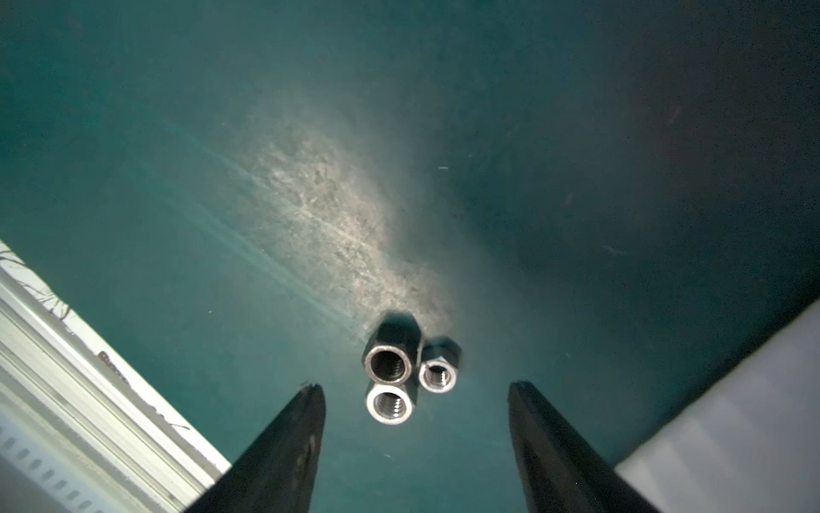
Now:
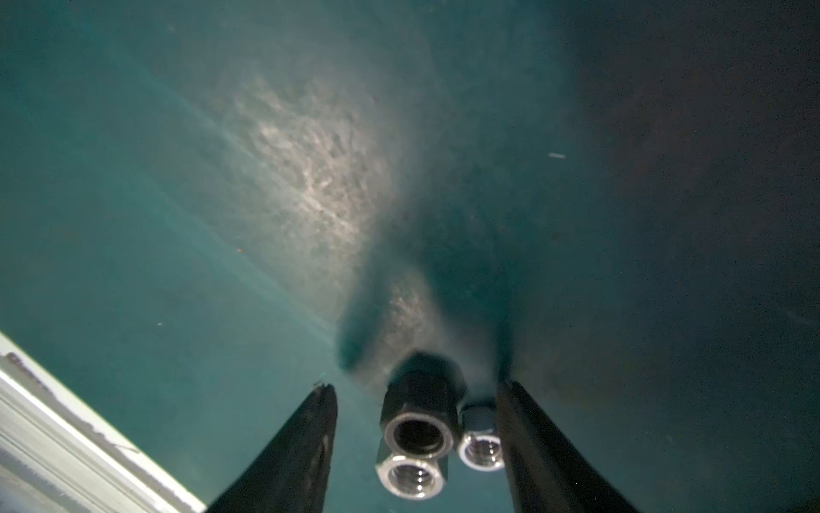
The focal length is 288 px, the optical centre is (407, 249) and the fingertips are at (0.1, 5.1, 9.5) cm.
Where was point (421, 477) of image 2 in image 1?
[397, 405]
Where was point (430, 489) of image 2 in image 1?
[403, 413]
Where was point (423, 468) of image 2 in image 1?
[396, 393]
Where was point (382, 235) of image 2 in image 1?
[351, 229]
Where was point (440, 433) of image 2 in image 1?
[401, 360]
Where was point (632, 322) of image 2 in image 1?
[517, 268]
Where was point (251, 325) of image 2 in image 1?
[271, 303]
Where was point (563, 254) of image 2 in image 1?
[462, 227]
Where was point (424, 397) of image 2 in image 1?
[390, 337]
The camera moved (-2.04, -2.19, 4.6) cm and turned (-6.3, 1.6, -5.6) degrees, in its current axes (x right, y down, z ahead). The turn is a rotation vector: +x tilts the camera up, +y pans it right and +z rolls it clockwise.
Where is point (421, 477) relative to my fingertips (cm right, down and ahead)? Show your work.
Same point in image 1: (397, 405)
Lens distortion: small
Without the rotation = (397, 405) rotated by (6.3, -1.6, 5.6) degrees = (377, 365)
Disparity in y = 365 - 477 = -112 px
Pixels from centre = 365 - 249 = 116 px
Depth = (focal length * move down - pixels from centre * move ahead) / disparity = (288 * (-2.19) - 116 * 4.6) / (-112) = (-630.72 - 533.6) / (-112) = -1164.32 / (-112) = 10.4 cm
Right of the camera ≈ 0.5 cm
Down from the camera ≈ 7.7 cm
From the fingertips = (right, down, depth) - fingertips = (0.5, 7.7, 10.4) - (0.1, 5.1, 9.5) = (0.4, 2.6, 0.9) cm
If I closed now, would that point be between the fingertips? no
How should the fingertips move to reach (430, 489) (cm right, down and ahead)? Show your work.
Same point in image 1: (403, 413)
Lens distortion: small
Without the rotation = (403, 413) rotated by (6.3, -1.6, 5.6) degrees = (382, 372)
Disparity in y = 372 - 489 = -117 px
Pixels from centre = 372 - 249 = 123 px
Depth = (focal length * move down - pixels from centre * move ahead) / disparity = (288 * (-2.19) - 123 * 4.6) / (-117) = (-630.72 - 565.8) / (-117) = -1196.52 / (-117) = 10.2 cm
Right of the camera ≈ 0.8 cm
Down from the camera ≈ 7.9 cm
From the fingertips = (right, down, depth) - fingertips = (0.8, 7.9, 10.2) - (0.1, 5.1, 9.5) = (0.7, 2.8, 0.7) cm
If I closed now, would that point be between the fingertips? no
